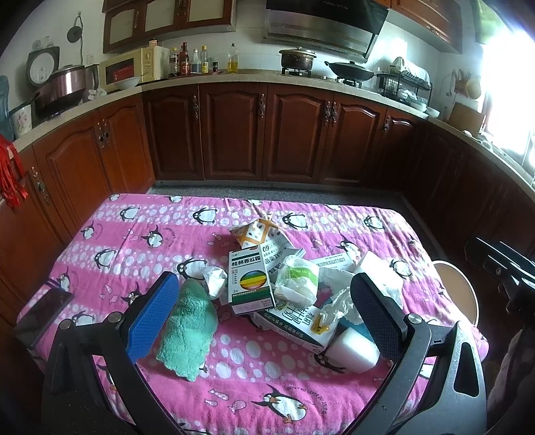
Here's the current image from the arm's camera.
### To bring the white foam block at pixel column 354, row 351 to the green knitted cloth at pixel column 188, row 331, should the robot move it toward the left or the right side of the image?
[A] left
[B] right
[A] left

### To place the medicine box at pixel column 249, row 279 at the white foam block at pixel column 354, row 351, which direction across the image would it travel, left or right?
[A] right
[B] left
[A] right

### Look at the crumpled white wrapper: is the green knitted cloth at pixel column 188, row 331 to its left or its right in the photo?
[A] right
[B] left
[B] left

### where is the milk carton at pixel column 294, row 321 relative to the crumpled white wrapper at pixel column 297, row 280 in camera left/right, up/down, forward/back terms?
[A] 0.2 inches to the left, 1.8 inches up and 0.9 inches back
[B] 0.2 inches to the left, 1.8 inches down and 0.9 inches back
[B] 0.2 inches to the left, 1.8 inches down and 0.9 inches back

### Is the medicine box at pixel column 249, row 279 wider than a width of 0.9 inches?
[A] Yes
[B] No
[A] Yes

